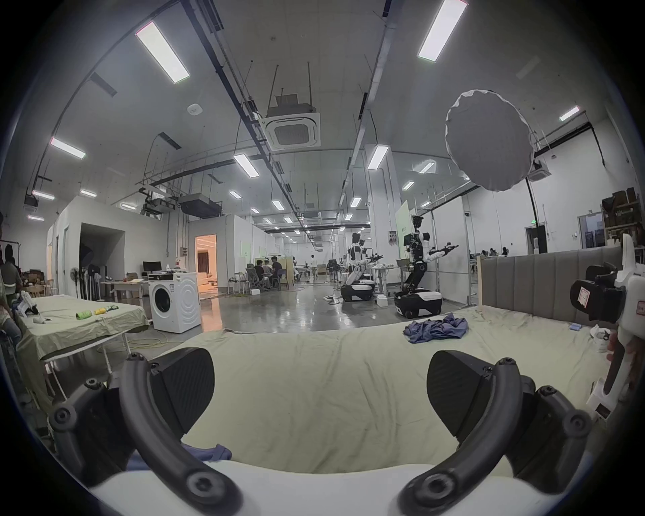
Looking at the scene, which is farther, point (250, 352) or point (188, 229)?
point (188, 229)

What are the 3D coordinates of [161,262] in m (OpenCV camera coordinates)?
(-6.348, 0.140, 5.793)

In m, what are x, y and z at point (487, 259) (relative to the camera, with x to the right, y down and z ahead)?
(1.181, 0.004, 1.031)

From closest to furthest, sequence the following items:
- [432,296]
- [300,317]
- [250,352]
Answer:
[250,352] → [432,296] → [300,317]

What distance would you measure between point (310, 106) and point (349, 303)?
4.017 metres

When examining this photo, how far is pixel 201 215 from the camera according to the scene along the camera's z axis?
6646 mm

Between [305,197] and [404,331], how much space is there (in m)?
8.412

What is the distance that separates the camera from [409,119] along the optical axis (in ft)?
14.667

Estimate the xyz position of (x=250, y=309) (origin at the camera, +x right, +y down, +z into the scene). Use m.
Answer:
(-1.637, 1.140, 4.040)

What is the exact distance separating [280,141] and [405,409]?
13.342ft

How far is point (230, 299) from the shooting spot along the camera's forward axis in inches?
206.64

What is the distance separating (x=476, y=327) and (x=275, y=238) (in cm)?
806.5

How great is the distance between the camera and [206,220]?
22.843 feet

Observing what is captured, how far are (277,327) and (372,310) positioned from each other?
5.532 feet

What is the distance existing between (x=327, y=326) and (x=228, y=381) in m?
2.298

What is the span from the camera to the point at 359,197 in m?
7.424

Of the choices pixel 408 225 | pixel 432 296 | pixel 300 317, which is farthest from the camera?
pixel 408 225

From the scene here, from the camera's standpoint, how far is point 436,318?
3.456ft

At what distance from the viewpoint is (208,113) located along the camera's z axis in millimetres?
3639

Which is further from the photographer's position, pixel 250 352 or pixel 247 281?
pixel 247 281

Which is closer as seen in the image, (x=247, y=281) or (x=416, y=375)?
(x=416, y=375)

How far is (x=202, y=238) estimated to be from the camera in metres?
7.006

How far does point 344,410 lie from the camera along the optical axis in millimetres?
388
